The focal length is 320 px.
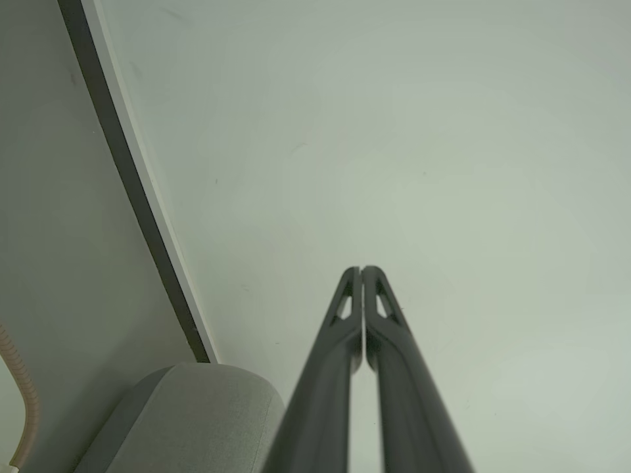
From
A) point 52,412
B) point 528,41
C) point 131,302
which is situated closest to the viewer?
point 528,41

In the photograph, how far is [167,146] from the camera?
2.178ft

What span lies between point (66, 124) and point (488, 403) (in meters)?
1.260

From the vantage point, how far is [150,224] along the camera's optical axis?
2.489 ft

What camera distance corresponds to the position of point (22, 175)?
1.689 ft

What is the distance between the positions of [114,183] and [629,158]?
39.43 inches

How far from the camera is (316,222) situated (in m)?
0.699

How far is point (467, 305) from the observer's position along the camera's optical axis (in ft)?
2.475

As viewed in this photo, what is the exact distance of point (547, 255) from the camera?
65.0 centimetres

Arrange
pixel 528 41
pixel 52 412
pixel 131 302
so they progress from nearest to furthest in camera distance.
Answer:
pixel 528 41 → pixel 52 412 → pixel 131 302

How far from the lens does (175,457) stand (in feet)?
1.714

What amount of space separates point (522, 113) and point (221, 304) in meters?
0.798

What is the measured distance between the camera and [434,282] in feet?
2.402

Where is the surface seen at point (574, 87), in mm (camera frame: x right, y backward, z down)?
(432, -487, -252)

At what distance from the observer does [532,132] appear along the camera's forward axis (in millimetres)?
534

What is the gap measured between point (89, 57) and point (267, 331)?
2.275 feet

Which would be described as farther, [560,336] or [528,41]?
[560,336]

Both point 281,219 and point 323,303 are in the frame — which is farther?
point 323,303

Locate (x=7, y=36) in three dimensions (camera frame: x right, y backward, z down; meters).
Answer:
(-0.435, -0.485, -0.283)

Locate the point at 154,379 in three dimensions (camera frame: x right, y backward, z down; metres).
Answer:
(-0.322, -0.667, 0.288)

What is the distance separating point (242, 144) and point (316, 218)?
0.203m

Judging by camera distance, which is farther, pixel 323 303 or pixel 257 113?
pixel 323 303

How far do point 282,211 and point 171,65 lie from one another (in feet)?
1.048
